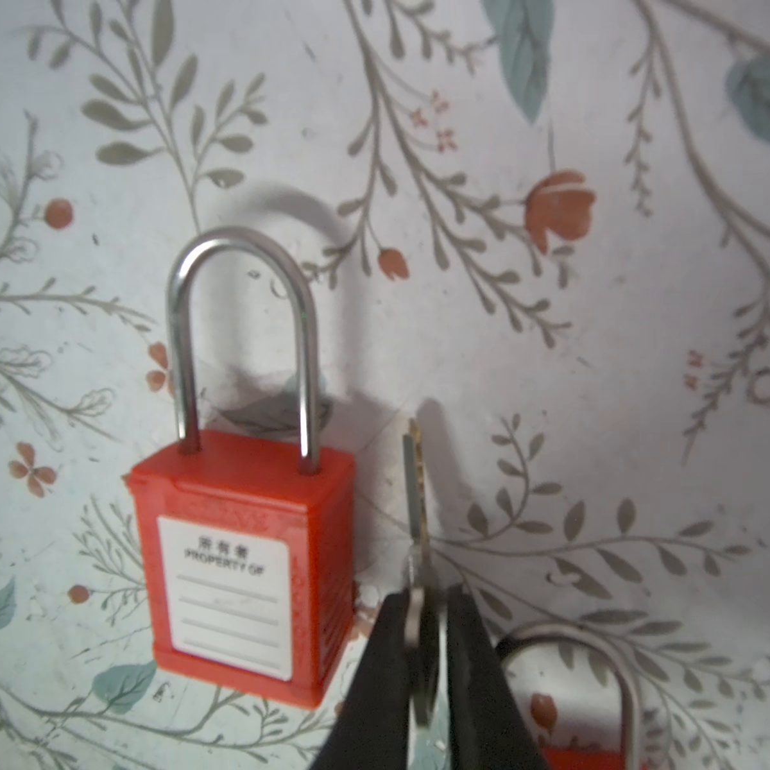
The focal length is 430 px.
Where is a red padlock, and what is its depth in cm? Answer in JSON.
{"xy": [246, 566], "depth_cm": 8.1}
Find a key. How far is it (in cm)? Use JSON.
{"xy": [416, 493], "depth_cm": 9.1}
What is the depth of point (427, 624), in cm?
9.0
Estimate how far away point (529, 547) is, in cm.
9.0
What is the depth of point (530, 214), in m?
0.075
